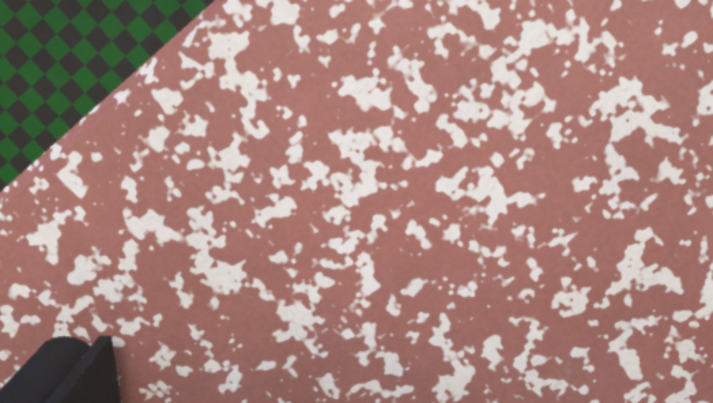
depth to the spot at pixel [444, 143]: 9.5 cm
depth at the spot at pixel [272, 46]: 9.2 cm
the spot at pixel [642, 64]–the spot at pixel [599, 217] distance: 2.1 cm
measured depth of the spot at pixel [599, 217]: 9.7 cm
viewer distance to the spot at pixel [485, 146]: 9.5 cm
